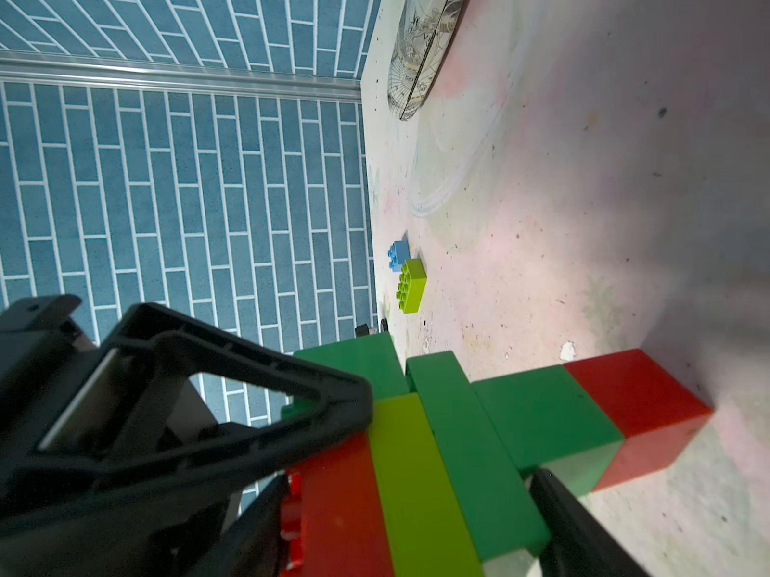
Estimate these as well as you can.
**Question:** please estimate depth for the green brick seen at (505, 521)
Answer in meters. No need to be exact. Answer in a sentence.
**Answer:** The green brick seen at (505, 521) sits about 0.08 metres away.

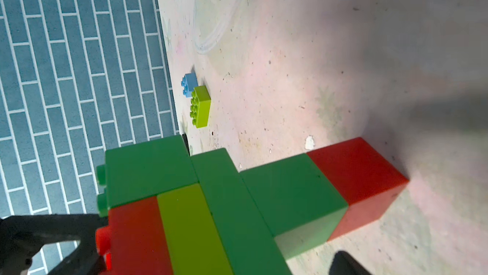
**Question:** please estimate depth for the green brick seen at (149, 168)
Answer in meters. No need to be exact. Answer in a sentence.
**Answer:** The green brick seen at (149, 168) sits about 0.11 metres away.

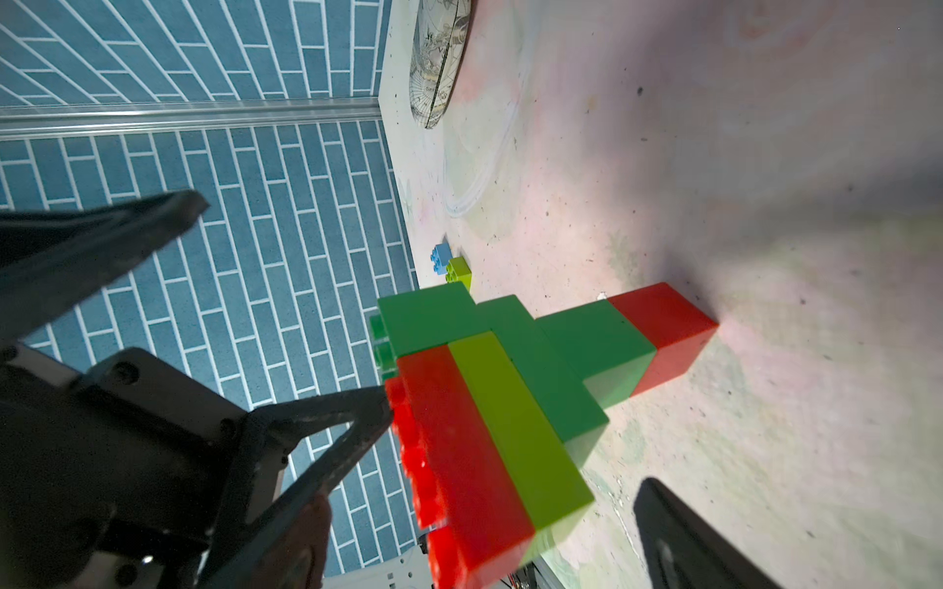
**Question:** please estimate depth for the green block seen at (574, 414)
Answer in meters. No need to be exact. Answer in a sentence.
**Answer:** The green block seen at (574, 414) sits about 0.11 metres away.

